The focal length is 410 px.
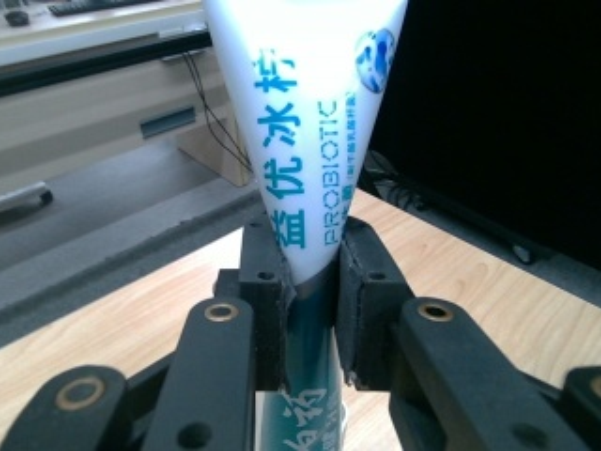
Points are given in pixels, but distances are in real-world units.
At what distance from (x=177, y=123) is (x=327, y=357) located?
150.9 cm

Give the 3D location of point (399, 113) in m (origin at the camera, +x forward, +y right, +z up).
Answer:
(1.372, 0.319, 0.367)

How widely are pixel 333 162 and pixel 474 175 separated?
1321 mm

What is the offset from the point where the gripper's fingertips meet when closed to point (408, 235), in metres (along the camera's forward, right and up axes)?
(0.400, 0.132, -0.005)

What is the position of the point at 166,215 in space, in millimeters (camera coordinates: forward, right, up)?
(1636, -555, 43)

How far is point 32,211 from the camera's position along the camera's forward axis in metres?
1.679

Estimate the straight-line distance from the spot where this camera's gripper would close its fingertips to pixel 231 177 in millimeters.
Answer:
1753

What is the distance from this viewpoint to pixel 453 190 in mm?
1373

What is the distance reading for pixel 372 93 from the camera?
0.076 m

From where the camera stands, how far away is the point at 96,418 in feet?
0.164

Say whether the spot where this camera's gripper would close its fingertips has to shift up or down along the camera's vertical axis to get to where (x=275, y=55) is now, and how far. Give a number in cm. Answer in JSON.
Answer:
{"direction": "up", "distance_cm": 3.7}

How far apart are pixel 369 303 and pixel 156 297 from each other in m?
0.399

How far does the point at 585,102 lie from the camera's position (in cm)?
99.1

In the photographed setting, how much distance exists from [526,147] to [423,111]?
0.312m

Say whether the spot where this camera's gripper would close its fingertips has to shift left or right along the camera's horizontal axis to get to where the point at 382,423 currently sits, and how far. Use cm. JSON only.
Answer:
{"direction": "right", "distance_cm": 6.4}

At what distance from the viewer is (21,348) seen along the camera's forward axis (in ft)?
1.241

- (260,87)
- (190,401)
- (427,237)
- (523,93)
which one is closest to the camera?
(190,401)

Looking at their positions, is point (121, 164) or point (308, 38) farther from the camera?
point (121, 164)

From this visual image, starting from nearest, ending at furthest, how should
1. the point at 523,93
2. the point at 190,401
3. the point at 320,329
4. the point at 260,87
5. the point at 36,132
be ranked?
the point at 190,401 → the point at 260,87 → the point at 320,329 → the point at 523,93 → the point at 36,132

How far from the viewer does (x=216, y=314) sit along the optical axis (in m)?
0.072

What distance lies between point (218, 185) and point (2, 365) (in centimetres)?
149.8

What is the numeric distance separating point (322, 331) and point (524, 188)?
49.78 inches

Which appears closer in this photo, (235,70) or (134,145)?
(235,70)

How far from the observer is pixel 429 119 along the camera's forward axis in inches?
51.34

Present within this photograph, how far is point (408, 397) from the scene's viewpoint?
0.240 ft

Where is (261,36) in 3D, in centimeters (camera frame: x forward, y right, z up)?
(6.9, -0.7, 3.2)

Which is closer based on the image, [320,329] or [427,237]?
[320,329]
